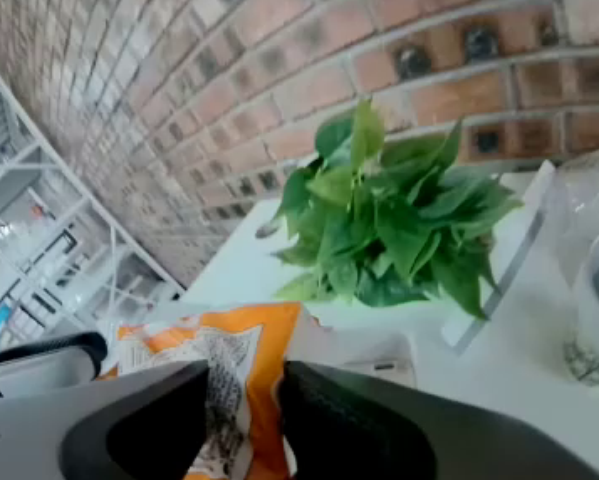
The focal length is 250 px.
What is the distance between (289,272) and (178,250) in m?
0.949

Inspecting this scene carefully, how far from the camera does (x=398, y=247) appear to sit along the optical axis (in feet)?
0.569

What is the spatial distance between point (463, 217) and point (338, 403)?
6.12 inches

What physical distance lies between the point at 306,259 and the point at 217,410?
0.154 m

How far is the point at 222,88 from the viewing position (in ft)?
1.240

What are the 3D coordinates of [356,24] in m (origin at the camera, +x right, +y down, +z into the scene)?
(0.074, -0.245, 0.242)

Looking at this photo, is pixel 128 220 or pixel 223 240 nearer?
pixel 223 240

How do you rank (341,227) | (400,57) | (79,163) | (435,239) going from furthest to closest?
(79,163)
(400,57)
(341,227)
(435,239)

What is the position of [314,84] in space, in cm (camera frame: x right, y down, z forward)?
(2.6, -21.2, 32.0)

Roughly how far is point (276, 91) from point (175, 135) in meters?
0.302

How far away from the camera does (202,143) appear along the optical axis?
50.3 centimetres

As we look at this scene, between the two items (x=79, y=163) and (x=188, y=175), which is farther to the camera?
(x=79, y=163)

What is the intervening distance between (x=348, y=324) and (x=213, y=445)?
0.589 feet

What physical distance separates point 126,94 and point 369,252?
0.652 m

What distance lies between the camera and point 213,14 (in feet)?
0.921

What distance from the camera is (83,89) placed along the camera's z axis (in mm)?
523

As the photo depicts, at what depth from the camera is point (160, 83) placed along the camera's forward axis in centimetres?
41.5

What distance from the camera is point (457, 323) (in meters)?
0.194

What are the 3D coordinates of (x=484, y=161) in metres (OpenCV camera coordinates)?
(0.239, -0.098, 0.292)

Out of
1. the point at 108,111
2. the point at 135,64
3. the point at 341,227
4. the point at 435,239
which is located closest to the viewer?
the point at 435,239

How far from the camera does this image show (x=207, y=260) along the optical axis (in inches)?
40.22

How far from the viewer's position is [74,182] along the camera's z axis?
105.5 centimetres

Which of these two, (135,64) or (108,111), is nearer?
(135,64)
